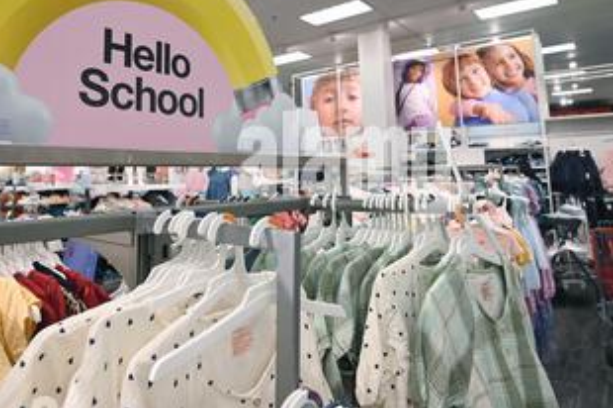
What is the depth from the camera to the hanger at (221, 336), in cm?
66.5
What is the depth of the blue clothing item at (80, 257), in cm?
203.5
